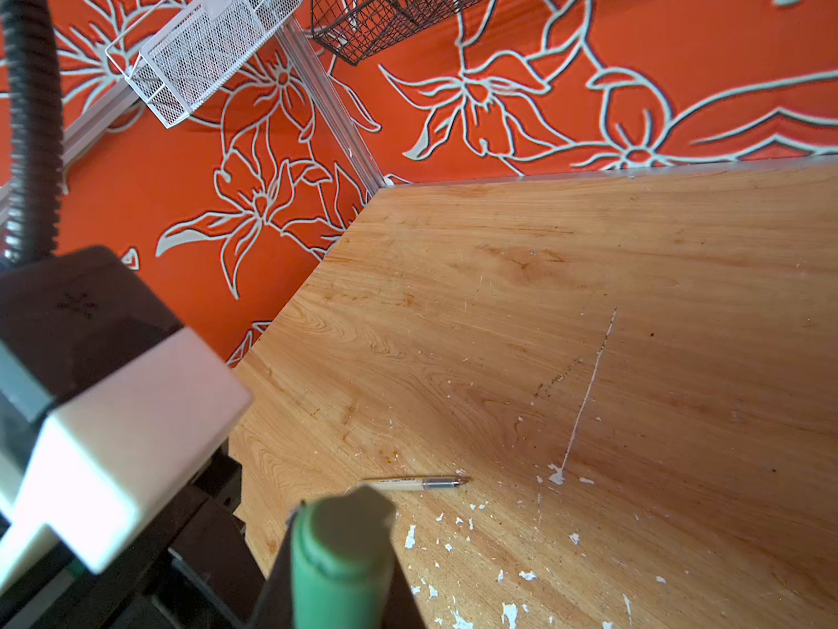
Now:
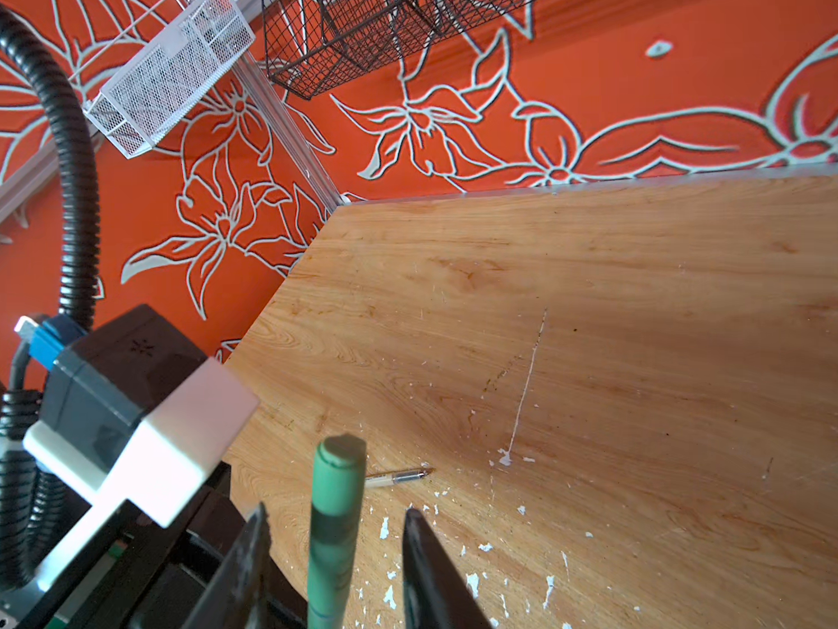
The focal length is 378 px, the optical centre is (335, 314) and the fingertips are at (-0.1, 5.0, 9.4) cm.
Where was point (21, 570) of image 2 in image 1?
out of view
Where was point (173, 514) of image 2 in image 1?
[105, 555]
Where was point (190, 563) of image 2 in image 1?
[166, 596]
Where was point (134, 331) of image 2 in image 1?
[71, 281]
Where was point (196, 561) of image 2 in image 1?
[173, 594]
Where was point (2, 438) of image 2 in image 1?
out of view
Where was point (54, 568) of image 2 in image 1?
out of view
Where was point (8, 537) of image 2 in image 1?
out of view
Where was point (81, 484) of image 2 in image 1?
out of view
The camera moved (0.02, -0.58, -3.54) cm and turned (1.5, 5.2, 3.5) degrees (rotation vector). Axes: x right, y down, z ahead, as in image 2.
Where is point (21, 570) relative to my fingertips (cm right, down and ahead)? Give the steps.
Match in image 1: out of view, so can't triangulate
Depth by eye ≈ 11.5 cm
Right of the camera ≈ -9.6 cm
Down from the camera ≈ 7.3 cm
Offset = (right, down, depth) − fingertips = (-9.6, 7.3, 11.5) − (-0.1, 5.0, 9.4) = (-9.5, 2.3, 2.1) cm
Between the fingers? no
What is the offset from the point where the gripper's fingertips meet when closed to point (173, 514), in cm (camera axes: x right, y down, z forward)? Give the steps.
Match in image 1: (105, 555)
Lens distortion: small
Without the rotation = (105, 555) rotated by (-1.5, -5.2, -3.5) degrees = (67, 601)
Disparity in x = 67 − 173 = -106 px
Pixels from centre = 67 − 335 = -268 px
Depth = (focal length × move right − pixels from centre × move ahead) / disparity = (378 × 0.02 − (-268) × (-3.54)) / (-106) = (7.56 − 948.72) / (-106) = -941.16 / (-106) = 8.9 cm
Right of the camera ≈ -3.8 cm
Down from the camera ≈ 4.4 cm
Offset = (right, down, depth) − fingertips = (-3.8, 4.4, 8.9) − (-0.1, 5.0, 9.4) = (-3.7, -0.6, -0.5) cm
Between the fingers? maybe
